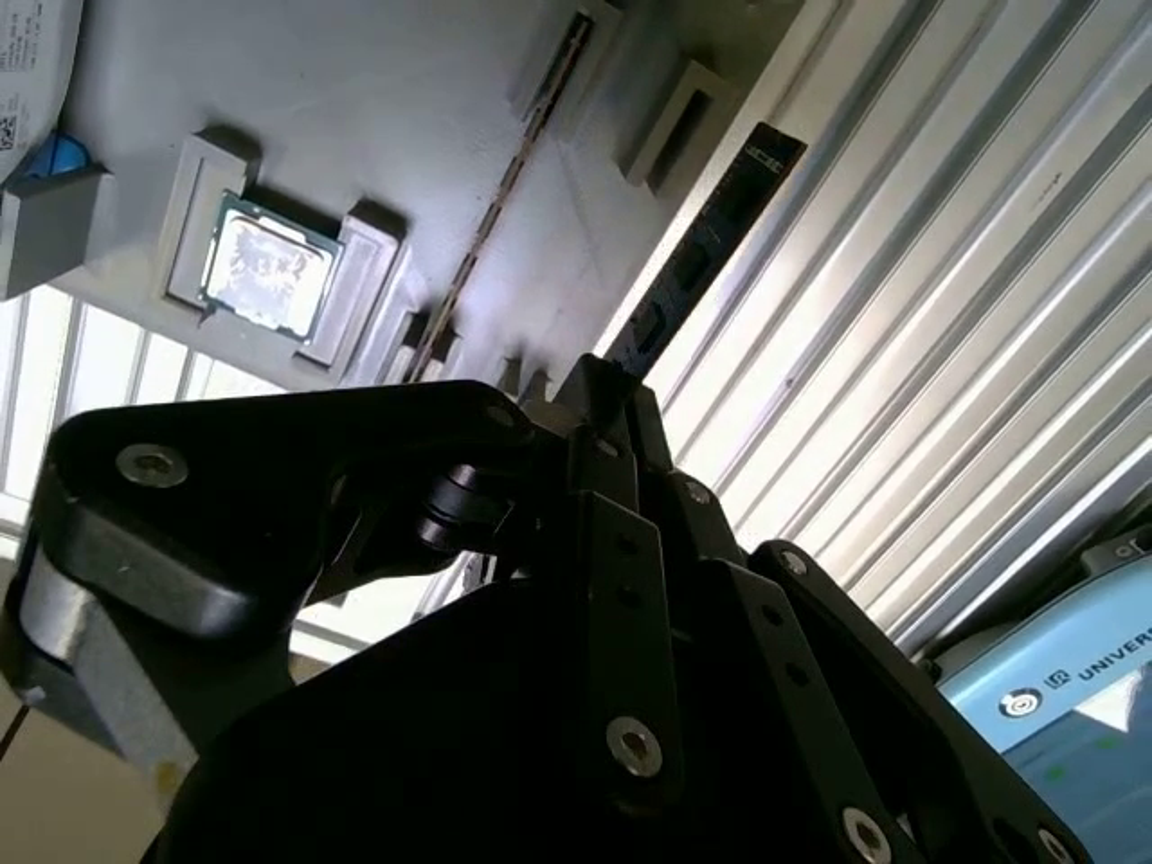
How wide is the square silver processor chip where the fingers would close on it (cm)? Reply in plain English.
About 3.5 centimeters across.
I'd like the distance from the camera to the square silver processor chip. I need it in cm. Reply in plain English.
Somewhere near 21.7 centimeters.
